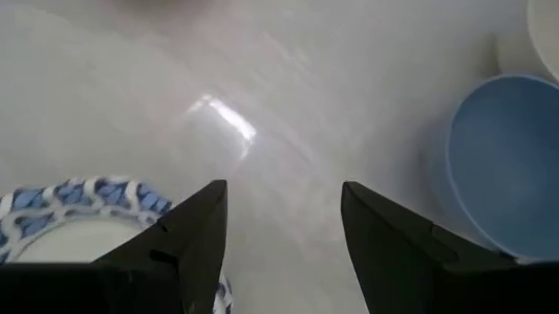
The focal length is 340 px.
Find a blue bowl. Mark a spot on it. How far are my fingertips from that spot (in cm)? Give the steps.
Where the fingertips would meet: pixel (282, 194), depth ~ 10.9 cm
Blue bowl: pixel (504, 153), depth ~ 34.0 cm
Forward = object depth - fingertip depth = 34.0 - 10.9 = 23.1 cm
Right of the fingertips ~ 25.0 cm
Down from the fingertips ~ -0.3 cm
Straight-line distance = sqrt(forward**2 + right**2 + down**2) = sqrt(23.1**2 + 25.0**2 + (-0.3)**2) = 34.0 cm
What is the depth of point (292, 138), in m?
0.340
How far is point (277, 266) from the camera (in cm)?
30.7
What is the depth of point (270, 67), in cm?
35.8
